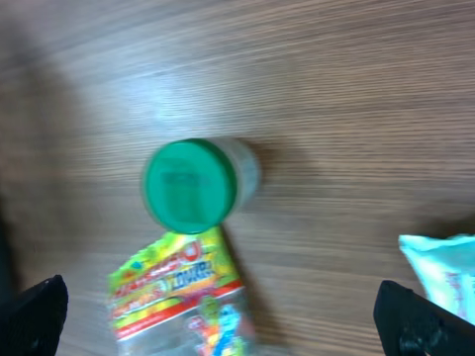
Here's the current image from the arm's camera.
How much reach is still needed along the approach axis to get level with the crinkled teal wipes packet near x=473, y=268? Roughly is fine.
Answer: 0.09 meters
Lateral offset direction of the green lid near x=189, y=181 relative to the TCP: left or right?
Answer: left
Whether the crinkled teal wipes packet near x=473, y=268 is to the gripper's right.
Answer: yes
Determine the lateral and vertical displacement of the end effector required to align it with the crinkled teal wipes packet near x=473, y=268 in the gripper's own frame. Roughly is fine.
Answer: right: 0.16 meters; down: 0.07 meters
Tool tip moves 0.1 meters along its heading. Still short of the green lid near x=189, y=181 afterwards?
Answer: yes
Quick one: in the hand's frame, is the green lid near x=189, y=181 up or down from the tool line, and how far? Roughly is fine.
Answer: down: 0.02 meters
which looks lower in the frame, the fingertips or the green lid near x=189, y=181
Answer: the fingertips
